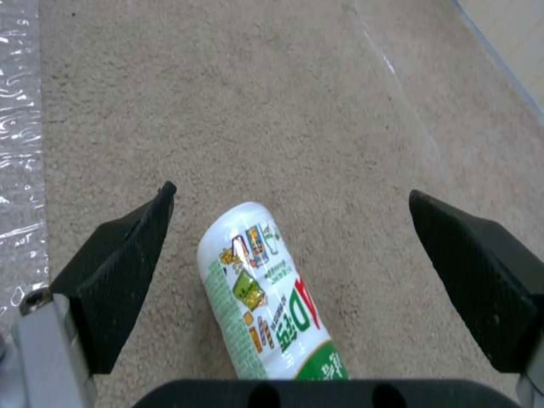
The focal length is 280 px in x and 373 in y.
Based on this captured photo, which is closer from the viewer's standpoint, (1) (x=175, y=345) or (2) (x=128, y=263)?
(2) (x=128, y=263)

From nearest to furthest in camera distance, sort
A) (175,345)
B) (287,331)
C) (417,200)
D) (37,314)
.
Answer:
(37,314)
(417,200)
(287,331)
(175,345)

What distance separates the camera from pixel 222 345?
17.3cm

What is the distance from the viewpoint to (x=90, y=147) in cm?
19.2

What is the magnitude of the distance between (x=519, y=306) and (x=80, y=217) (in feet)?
0.692

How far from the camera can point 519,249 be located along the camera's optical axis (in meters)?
0.082

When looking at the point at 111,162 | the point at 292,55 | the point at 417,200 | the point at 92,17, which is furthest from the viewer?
the point at 292,55

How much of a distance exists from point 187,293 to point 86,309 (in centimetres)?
11.0

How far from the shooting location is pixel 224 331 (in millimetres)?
148

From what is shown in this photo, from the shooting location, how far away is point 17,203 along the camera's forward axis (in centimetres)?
16.3

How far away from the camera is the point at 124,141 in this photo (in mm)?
203

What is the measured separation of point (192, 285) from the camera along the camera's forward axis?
0.594ft

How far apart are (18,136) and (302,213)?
0.666ft

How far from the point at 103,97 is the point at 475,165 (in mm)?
449

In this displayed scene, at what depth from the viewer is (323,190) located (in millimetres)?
256

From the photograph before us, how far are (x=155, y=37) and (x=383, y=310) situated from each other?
0.890 feet

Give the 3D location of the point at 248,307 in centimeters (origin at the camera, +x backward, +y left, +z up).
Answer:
(-14.1, 1.2, -3.9)

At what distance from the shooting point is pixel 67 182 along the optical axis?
0.582ft

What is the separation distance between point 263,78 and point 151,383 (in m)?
0.226

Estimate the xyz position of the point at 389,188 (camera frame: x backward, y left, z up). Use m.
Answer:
(-0.293, -0.123, 0.013)

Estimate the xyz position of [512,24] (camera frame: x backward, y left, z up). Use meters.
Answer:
(-0.557, -0.486, 0.274)

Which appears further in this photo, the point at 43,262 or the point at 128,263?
the point at 43,262
